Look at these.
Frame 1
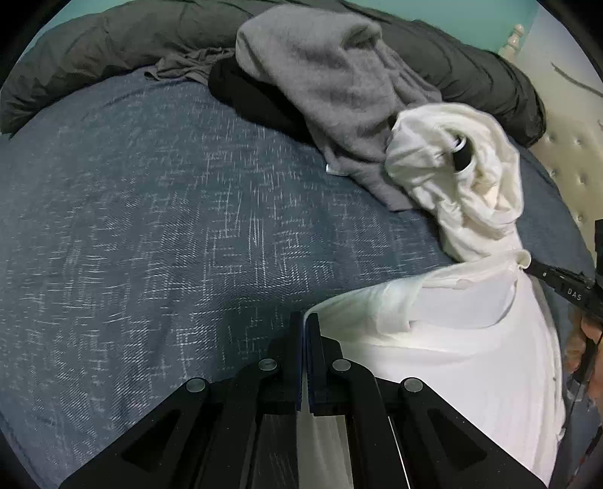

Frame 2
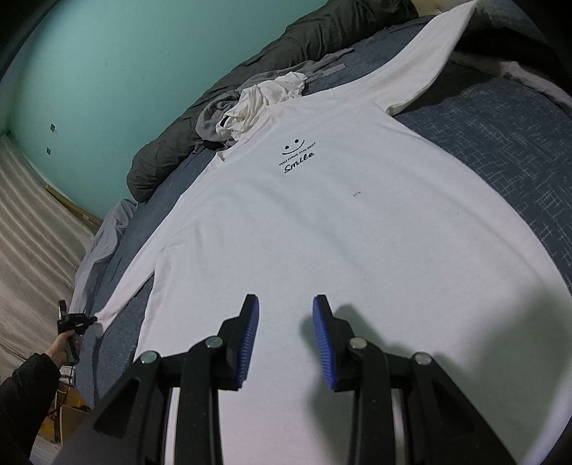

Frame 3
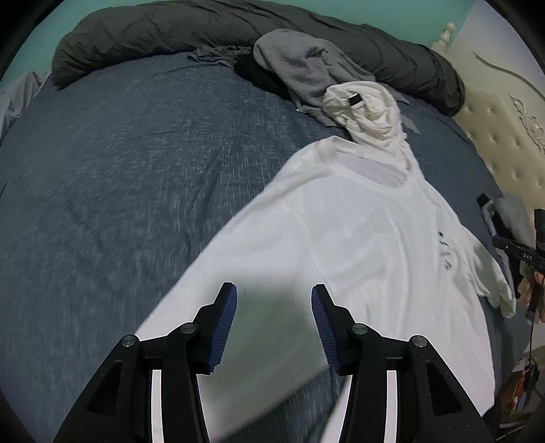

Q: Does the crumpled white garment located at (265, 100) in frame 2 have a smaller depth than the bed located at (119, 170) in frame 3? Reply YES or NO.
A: NO
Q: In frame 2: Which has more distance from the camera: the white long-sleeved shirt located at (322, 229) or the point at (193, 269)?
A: the point at (193, 269)
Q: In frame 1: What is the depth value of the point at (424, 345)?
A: around 12.9cm
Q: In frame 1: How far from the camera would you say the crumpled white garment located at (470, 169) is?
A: around 13.7cm
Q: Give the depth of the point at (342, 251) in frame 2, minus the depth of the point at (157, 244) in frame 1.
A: 3.3cm
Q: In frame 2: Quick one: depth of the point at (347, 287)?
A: around 14.2cm
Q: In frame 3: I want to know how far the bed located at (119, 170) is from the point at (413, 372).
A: around 34.5cm
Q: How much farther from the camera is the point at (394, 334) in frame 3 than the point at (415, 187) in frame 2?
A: 6.5cm
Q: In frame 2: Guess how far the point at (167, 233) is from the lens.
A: around 46.1cm
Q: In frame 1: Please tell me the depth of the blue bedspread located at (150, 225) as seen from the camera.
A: around 13.2cm
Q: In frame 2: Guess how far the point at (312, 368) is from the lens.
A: around 12.4cm
